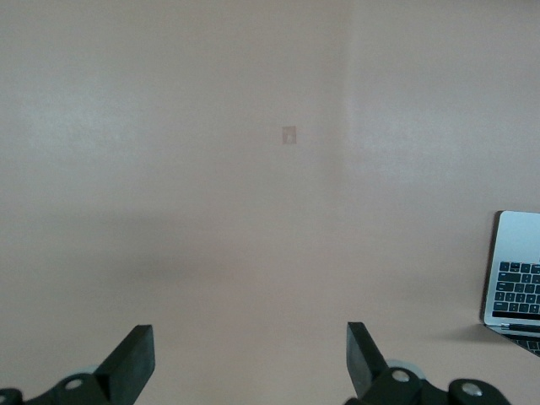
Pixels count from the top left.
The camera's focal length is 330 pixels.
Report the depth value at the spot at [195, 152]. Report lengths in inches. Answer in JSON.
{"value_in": 22}
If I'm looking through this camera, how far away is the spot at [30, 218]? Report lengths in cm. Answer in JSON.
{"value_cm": 57}
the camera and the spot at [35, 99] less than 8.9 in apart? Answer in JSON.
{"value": false}
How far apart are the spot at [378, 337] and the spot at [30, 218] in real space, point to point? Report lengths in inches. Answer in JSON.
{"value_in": 26}
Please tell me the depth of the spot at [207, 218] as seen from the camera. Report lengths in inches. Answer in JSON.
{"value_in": 23}
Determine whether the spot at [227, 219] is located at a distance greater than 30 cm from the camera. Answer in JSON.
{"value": true}
